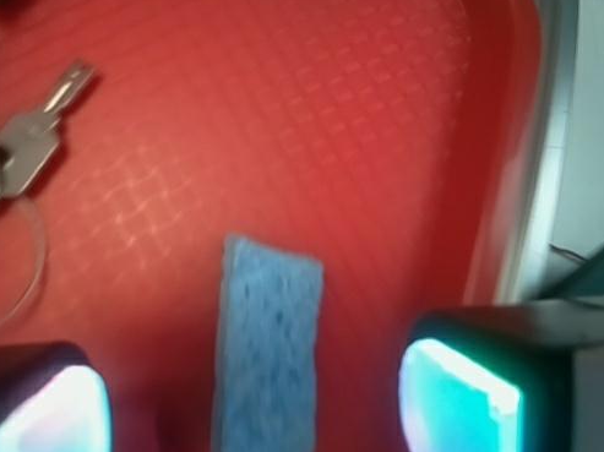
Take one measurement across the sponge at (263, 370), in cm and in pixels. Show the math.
Actual size ≈ 2.8 cm
Opposite edges: (216, 368), (315, 373)
Size in the image = √((315 − 216)² + (373 − 368)²) = 99 px
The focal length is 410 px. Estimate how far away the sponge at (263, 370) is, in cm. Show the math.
Distance from the camera = focal length × actual size ÷ size in the image = 410 × 2.8 ÷ 99 = 11.6 cm
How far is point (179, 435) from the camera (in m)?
0.125
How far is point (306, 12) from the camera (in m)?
0.142
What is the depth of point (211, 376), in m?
0.128
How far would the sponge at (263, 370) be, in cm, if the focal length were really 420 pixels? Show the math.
Distance from the camera = focal length × actual size ÷ size in the image = 420 × 2.8 ÷ 99 = 11.9 cm
